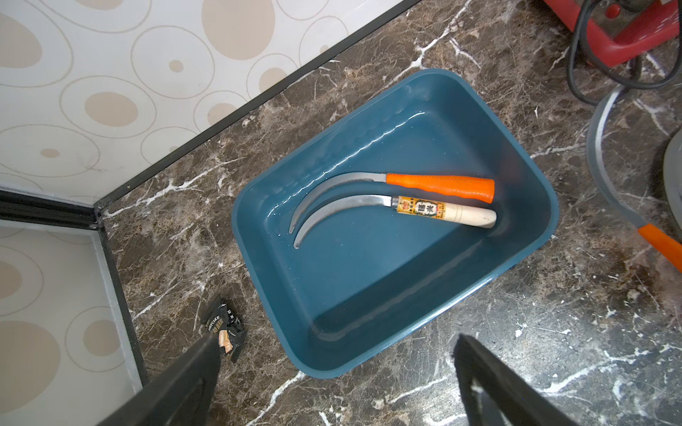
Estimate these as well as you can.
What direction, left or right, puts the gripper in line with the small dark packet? left
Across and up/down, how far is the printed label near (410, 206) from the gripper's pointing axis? right 10.0 cm; down 5.4 cm
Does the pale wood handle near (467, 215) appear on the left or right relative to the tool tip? right
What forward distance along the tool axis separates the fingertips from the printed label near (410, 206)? 23.5 cm
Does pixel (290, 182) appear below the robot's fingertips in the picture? no
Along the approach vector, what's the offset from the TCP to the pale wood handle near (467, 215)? 21.8 cm
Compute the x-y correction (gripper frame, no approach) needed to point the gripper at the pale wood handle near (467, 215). right 17.2 cm; down 5.8 cm
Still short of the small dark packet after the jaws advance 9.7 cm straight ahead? yes
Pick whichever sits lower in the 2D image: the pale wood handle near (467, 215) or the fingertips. the fingertips
